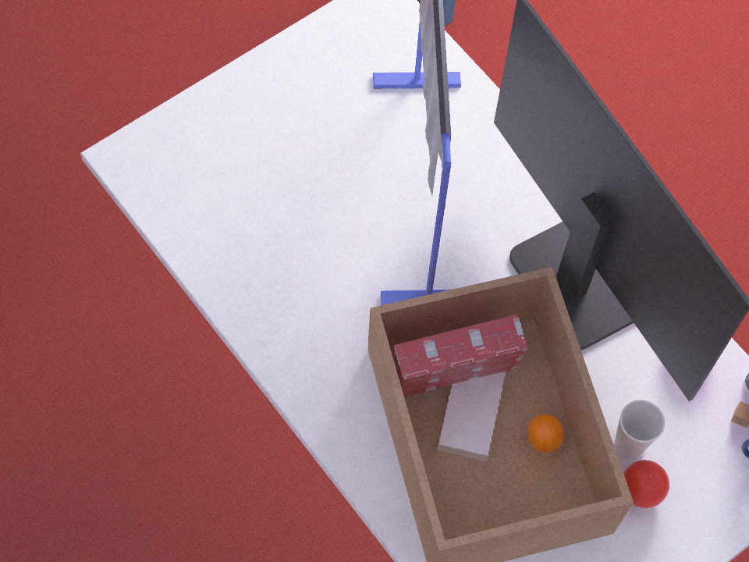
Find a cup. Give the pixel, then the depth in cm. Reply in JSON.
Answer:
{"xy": [638, 428], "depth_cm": 237.3}

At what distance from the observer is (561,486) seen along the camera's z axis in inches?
92.35

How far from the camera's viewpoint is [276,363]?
7.965ft

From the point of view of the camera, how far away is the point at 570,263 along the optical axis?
2.419 meters

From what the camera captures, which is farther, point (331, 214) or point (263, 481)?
point (263, 481)

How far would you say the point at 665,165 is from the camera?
349.5 cm

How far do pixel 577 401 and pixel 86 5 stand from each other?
191.5 cm

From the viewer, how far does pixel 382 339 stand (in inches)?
89.24

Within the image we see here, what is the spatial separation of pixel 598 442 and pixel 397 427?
12.20 inches

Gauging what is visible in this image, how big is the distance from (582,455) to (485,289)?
31.4 centimetres

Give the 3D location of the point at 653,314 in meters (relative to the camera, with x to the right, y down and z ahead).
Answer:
(0.435, 0.052, 2.277)

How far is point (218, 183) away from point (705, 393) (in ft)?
2.990

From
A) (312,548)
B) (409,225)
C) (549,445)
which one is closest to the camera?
(549,445)

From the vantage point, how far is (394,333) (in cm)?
237.4

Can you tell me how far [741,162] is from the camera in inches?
137.97

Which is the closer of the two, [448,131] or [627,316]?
[448,131]

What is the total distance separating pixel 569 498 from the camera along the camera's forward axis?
7.669ft

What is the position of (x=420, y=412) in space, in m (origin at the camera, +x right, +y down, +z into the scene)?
(0.075, 0.215, 2.394)
